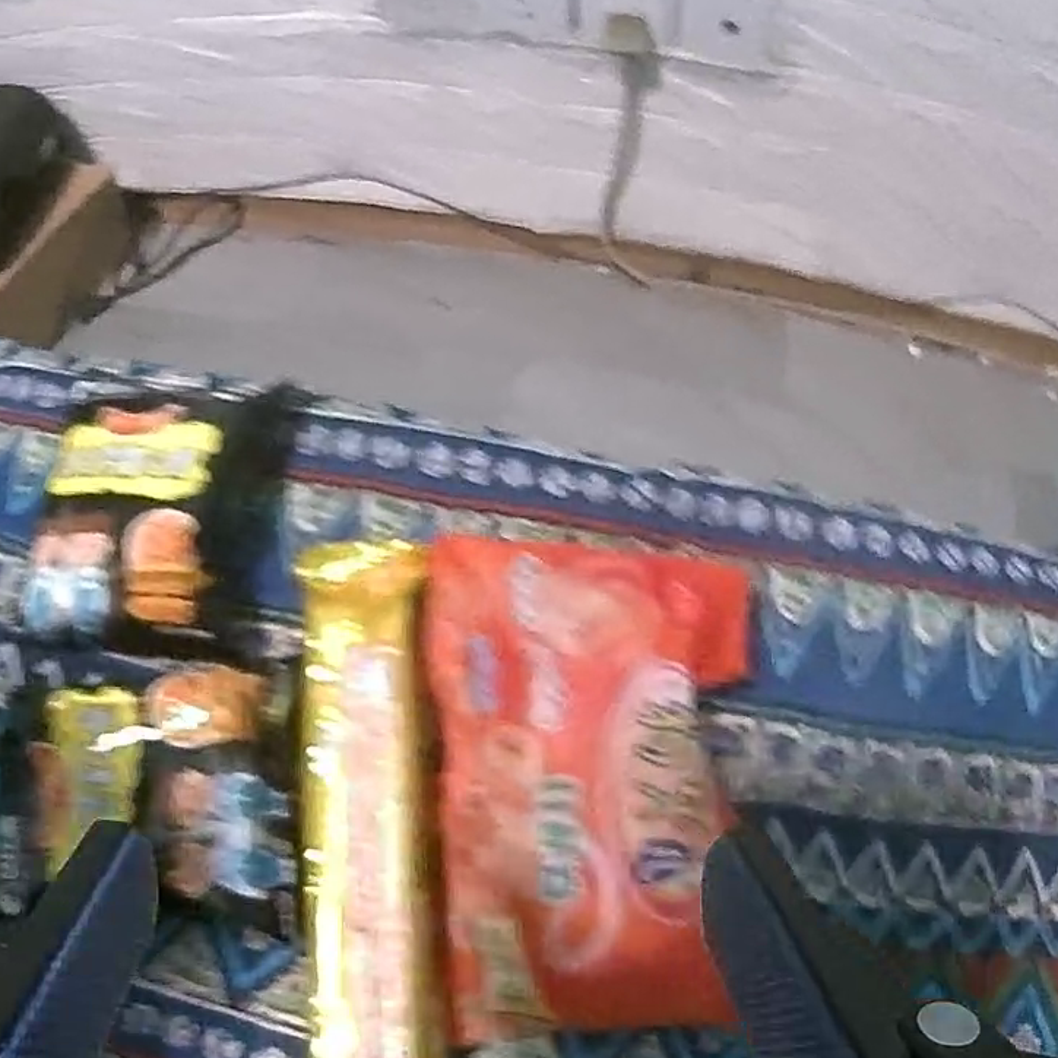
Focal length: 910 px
Verify: width of the red bag at (570, 792) > 4.1 cm? Write 1 for yes and 0 for no.

1

Give me the range from the camera to the long gold bar at (373, 909). Measure in centimetres. Leave out the unit.

23.5

Checking: how far is the red bag at (570, 792) from my camera right now, in centimetres? Leave out the unit.

23.6

